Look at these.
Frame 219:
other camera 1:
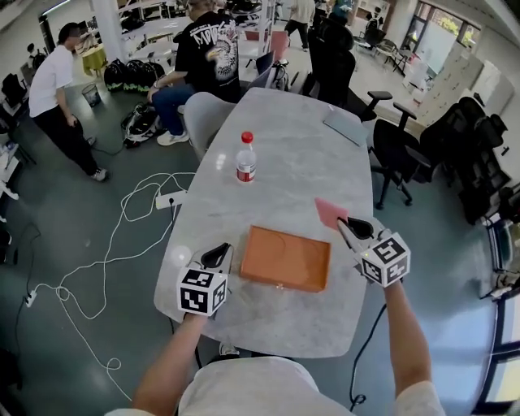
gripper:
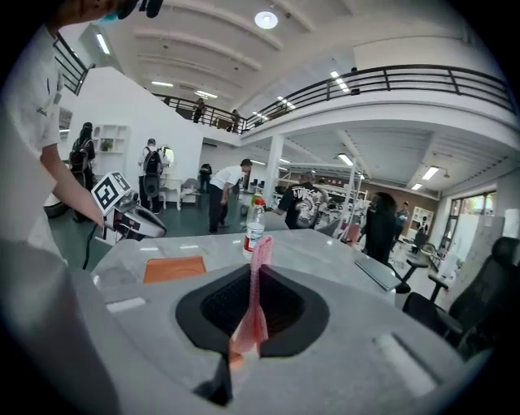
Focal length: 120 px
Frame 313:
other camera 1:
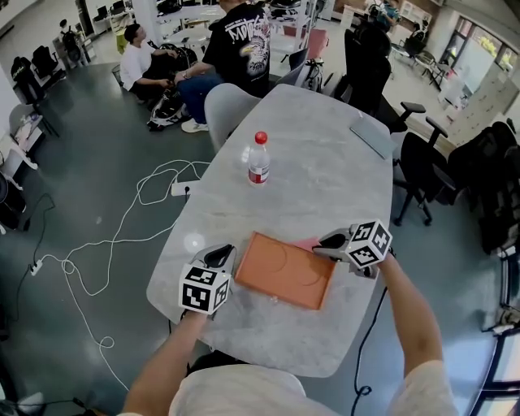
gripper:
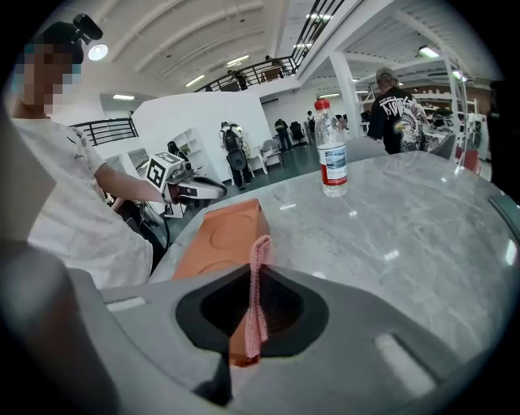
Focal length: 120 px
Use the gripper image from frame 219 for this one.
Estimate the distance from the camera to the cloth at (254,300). 0.09 m
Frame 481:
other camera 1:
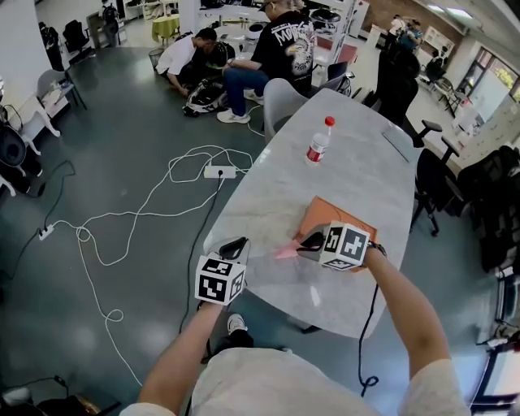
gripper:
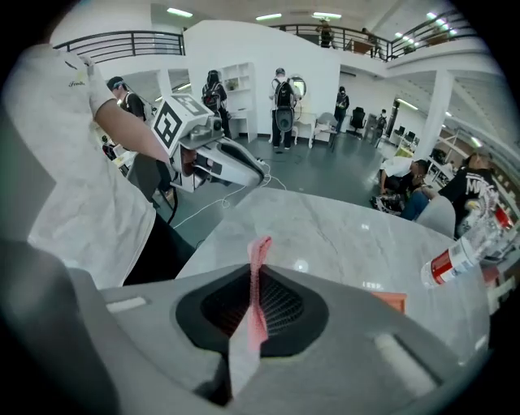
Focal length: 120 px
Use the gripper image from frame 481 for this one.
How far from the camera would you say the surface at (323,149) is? 2.39 m
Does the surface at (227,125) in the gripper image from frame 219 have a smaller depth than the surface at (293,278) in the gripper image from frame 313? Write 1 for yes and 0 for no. 0
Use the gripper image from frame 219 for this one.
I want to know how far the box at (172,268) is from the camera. 0.23 m
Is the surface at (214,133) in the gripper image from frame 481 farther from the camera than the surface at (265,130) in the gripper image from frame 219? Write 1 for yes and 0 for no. 0
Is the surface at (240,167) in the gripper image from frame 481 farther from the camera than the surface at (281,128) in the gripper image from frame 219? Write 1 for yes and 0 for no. 0
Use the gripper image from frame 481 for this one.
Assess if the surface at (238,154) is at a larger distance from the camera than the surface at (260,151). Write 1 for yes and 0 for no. 0
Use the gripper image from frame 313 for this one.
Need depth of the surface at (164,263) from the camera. 0.29 m
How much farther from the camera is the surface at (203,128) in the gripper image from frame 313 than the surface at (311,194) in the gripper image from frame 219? 1.63 m
